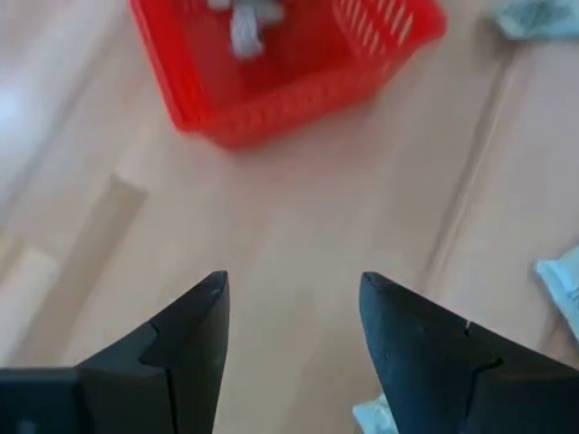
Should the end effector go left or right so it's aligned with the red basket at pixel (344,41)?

right

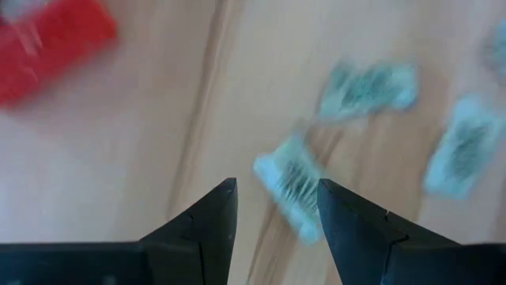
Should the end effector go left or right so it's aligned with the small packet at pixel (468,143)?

right

